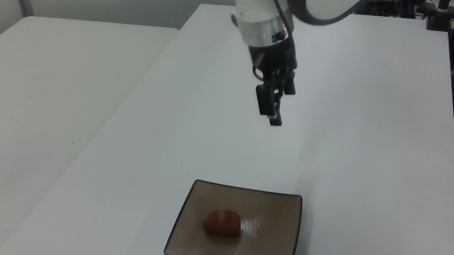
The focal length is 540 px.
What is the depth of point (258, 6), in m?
0.849
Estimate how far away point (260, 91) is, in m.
0.934
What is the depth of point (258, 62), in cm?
93.2
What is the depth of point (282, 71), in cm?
97.5
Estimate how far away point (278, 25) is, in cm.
87.0
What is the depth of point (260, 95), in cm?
93.8
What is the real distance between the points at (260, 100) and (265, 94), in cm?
1.6
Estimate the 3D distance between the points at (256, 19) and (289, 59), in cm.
10.5
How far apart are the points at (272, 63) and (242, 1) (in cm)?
12.6
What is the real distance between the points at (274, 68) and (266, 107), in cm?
7.4
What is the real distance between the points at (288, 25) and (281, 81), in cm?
11.0
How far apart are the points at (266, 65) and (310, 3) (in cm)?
18.9
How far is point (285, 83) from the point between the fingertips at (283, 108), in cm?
5.1
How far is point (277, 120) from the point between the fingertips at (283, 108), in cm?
5.5
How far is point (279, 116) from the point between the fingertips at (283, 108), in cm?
5.5
